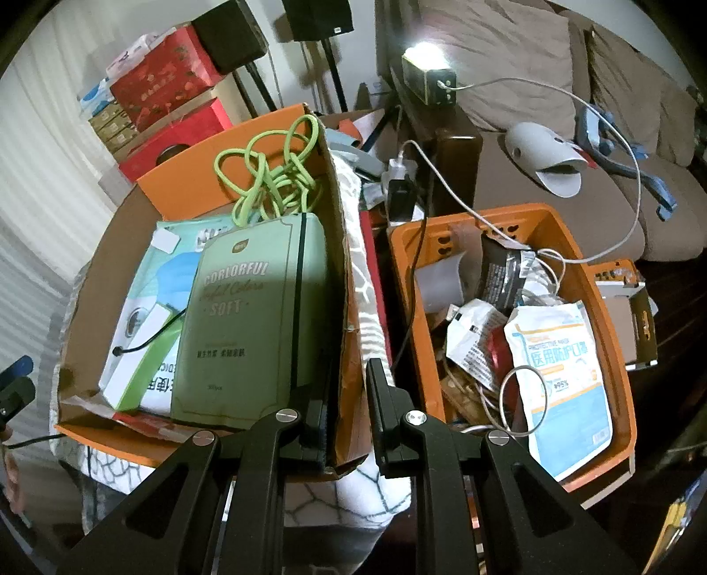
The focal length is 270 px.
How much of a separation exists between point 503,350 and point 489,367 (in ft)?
0.077

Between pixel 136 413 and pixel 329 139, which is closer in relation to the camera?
pixel 136 413

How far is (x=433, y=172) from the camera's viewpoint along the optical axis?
15.23 inches

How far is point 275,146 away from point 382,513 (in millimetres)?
344

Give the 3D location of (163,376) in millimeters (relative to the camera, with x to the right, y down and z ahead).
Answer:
(-144, 65, 173)

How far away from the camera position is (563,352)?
20.6 cm

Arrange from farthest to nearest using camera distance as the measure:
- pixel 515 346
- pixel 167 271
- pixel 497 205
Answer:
pixel 497 205
pixel 167 271
pixel 515 346

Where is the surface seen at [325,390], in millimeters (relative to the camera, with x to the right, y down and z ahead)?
(-7, 34, 92)

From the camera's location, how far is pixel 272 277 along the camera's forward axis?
13.2 centimetres

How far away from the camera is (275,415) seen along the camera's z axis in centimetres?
7.8

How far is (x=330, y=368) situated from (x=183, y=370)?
3.13 inches

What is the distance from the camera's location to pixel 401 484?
0.142m

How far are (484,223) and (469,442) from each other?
0.959 feet

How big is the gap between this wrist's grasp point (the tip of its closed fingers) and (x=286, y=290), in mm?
48

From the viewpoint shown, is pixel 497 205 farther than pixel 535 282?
Yes

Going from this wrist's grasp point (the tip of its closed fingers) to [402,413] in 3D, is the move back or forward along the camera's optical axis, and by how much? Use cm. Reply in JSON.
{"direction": "back", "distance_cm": 4.7}

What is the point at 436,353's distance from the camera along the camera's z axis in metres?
0.299

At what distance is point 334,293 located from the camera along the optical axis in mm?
136

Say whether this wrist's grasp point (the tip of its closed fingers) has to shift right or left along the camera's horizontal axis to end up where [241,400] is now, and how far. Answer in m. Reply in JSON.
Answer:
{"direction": "left", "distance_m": 0.046}

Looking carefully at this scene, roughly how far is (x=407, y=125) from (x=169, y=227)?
509 millimetres

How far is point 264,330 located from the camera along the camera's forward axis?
0.118 meters

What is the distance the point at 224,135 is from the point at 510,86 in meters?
0.765

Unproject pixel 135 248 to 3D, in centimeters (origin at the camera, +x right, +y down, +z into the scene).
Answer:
(-25.0, -5.4, 24.9)

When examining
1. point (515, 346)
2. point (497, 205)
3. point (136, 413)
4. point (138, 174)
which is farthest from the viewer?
point (138, 174)

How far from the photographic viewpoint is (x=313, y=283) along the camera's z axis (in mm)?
131

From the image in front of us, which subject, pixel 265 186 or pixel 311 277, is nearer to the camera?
pixel 311 277

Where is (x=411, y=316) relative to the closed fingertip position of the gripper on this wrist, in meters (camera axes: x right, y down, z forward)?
(0.065, -0.014, 0.143)
